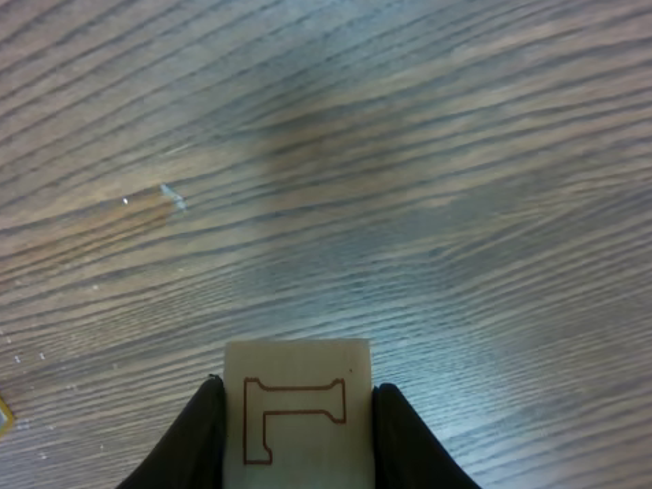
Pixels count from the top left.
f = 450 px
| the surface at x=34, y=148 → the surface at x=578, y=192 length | 0.22 metres |
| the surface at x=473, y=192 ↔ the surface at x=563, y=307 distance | 0.07 metres |
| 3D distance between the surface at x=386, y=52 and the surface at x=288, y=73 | 0.04 metres |
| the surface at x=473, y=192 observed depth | 0.18 metres |
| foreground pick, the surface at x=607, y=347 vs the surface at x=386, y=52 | the surface at x=386, y=52 |
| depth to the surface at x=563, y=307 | 0.20 metres |
